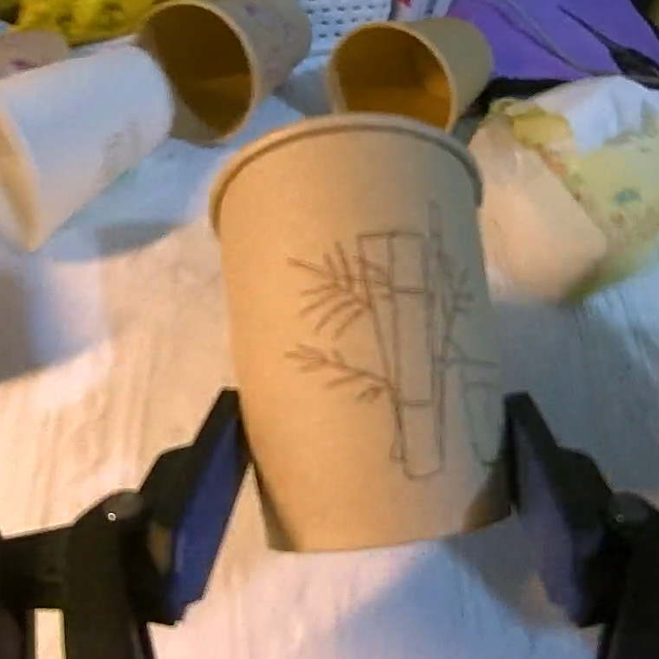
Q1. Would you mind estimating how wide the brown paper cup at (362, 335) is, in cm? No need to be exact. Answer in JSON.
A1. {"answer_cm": 5}

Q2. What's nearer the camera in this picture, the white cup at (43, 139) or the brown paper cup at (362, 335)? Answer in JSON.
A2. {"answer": "brown paper cup"}

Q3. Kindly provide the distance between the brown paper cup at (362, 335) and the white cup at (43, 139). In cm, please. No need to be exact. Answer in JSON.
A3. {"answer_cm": 14}

